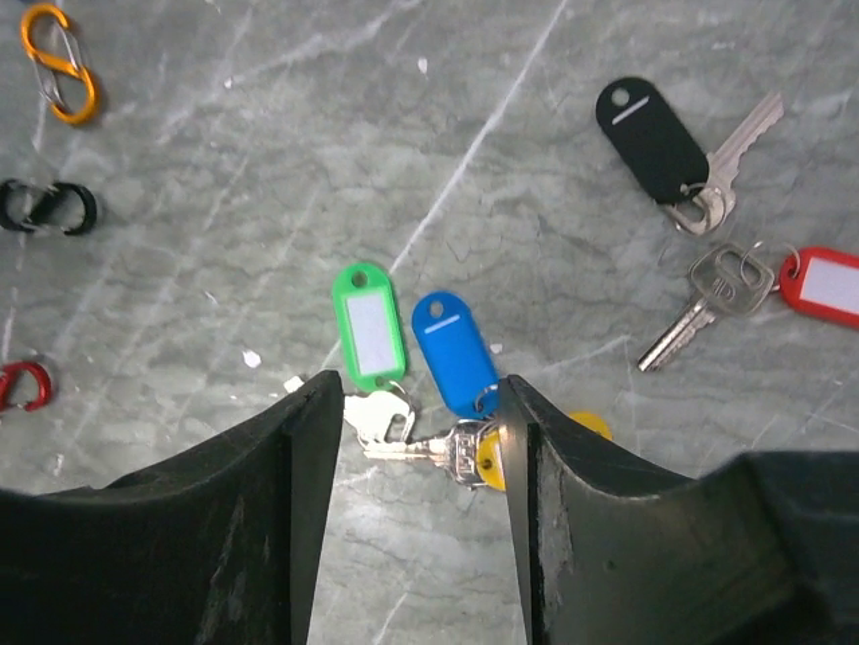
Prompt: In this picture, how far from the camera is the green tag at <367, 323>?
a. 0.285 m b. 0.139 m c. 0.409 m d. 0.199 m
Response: d. 0.199 m

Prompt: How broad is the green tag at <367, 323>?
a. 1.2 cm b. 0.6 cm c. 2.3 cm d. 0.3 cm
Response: c. 2.3 cm

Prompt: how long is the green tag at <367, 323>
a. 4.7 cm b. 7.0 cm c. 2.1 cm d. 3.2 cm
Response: a. 4.7 cm

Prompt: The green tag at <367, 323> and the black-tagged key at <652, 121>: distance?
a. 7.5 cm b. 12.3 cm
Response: b. 12.3 cm

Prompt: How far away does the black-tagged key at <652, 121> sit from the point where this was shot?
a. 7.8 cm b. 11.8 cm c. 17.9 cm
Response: c. 17.9 cm

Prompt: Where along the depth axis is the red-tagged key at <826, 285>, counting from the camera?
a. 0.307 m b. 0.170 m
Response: b. 0.170 m

